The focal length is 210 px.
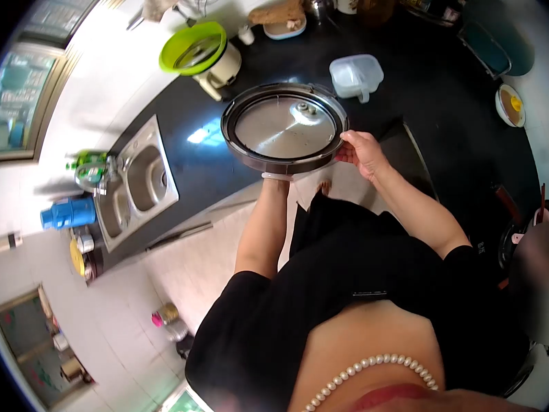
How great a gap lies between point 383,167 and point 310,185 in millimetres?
966

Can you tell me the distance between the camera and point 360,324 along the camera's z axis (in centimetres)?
16.1

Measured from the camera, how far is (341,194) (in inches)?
48.85

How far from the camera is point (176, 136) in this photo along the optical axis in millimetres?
695

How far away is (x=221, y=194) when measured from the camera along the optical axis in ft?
2.213

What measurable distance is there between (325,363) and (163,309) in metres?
2.037

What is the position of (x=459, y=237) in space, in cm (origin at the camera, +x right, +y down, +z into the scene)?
(29.0, 4.9, 23.3)

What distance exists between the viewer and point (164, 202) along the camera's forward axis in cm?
74.7

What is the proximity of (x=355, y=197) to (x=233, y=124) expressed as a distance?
1.003 meters

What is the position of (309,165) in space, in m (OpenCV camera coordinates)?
(0.066, -0.076, 0.388)

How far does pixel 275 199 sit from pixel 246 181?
234 mm

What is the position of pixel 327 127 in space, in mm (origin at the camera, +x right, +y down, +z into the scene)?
(115, -174, 433)

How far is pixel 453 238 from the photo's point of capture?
235mm

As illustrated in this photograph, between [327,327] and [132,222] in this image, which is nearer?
[327,327]

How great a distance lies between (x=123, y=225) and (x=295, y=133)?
1.122m

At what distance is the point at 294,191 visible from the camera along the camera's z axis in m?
1.310

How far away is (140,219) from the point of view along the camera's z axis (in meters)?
0.783

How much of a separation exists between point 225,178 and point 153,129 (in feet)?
1.409

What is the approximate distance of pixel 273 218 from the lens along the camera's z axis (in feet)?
1.355
